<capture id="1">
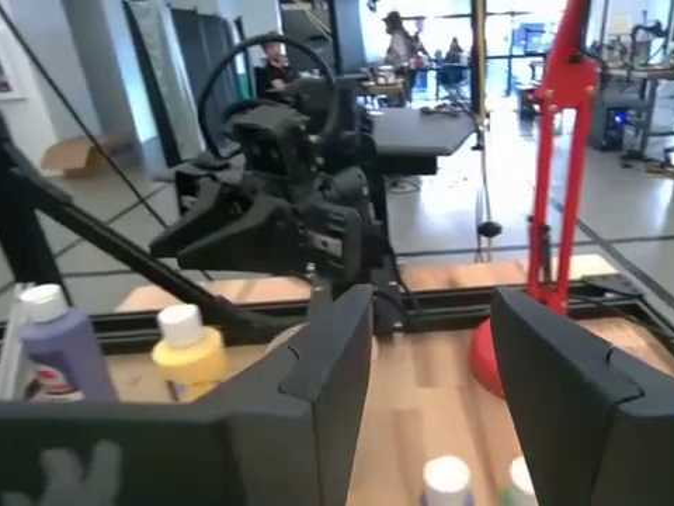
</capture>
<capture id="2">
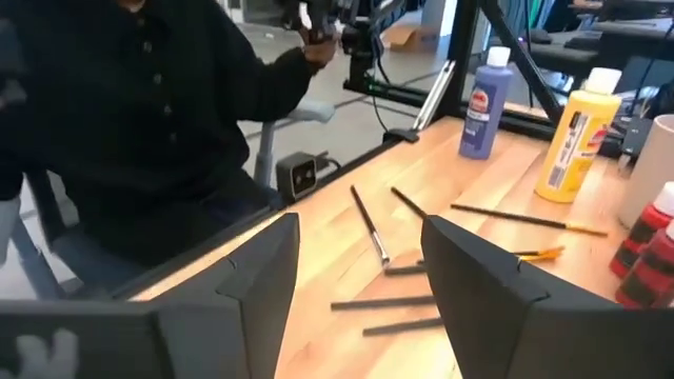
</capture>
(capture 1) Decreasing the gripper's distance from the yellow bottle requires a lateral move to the left.
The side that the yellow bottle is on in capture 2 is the right.
